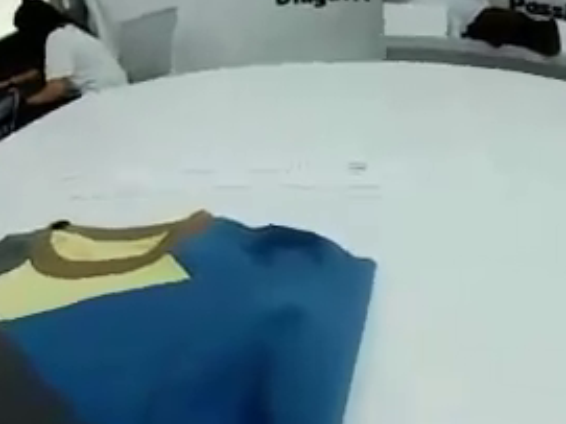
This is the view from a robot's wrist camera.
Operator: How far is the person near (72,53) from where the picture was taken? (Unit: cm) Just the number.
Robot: 173.5
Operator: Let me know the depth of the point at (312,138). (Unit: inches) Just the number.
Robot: 16.5
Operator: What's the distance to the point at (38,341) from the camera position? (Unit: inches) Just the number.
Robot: 7.5
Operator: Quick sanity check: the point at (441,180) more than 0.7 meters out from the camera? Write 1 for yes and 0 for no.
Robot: 0
